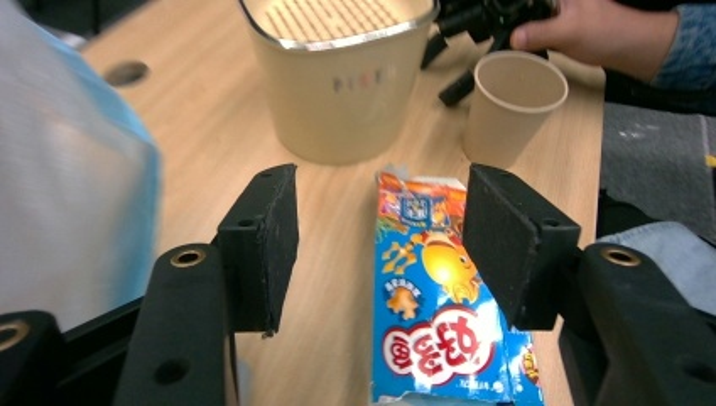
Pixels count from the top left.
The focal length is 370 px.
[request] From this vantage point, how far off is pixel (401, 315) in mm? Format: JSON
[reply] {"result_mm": 237}
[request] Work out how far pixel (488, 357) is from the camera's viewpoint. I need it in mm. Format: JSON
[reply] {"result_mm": 229}
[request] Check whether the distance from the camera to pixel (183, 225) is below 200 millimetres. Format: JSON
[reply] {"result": false}
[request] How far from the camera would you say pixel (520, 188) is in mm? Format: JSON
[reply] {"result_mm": 96}
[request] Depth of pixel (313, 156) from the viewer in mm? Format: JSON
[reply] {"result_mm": 339}
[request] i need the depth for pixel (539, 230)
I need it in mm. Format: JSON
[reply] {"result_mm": 78}
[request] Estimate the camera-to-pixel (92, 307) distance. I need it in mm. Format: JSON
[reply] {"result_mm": 100}
